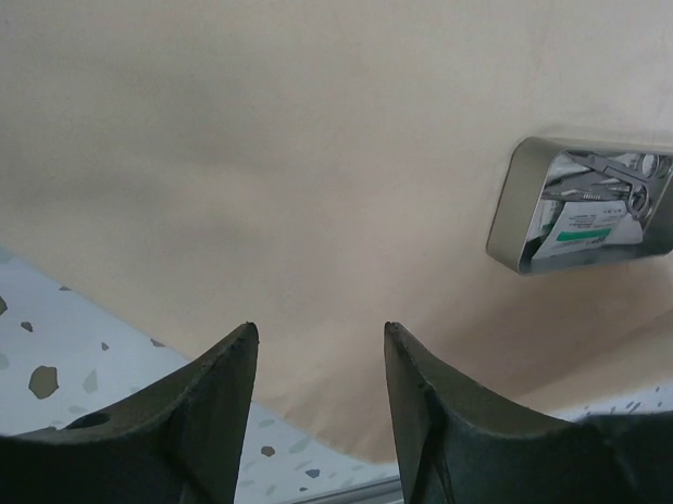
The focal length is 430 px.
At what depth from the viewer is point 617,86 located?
0.280 meters

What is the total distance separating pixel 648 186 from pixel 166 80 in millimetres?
364

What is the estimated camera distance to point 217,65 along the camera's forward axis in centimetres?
17.8

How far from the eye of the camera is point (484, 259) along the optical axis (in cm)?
30.4

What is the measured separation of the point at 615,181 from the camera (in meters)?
0.315

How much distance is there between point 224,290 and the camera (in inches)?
8.96

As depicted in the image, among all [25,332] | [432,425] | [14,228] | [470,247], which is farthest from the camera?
[470,247]

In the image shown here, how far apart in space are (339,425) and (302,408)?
0.043 metres

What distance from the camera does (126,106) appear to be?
171mm

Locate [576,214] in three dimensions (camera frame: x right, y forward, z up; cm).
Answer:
(17.3, 30.0, 2.7)

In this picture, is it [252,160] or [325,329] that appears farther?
[325,329]

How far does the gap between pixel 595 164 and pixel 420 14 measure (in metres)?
0.179

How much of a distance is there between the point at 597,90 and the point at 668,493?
31.3cm

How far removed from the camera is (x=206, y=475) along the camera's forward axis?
0.284 feet

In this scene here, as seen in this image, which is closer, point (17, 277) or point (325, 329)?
point (17, 277)

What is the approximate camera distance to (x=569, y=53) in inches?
9.88

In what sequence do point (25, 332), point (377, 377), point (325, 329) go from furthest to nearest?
point (377, 377) > point (325, 329) > point (25, 332)

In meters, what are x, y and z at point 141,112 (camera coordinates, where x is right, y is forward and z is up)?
(-0.079, 0.174, 0.057)

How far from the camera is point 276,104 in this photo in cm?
19.5

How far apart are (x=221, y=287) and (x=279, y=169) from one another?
2.75 inches

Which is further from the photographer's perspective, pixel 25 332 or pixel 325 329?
pixel 325 329

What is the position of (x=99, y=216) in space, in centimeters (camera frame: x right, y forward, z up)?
(-10.3, 18.5, 1.5)

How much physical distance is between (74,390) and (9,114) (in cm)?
13.7
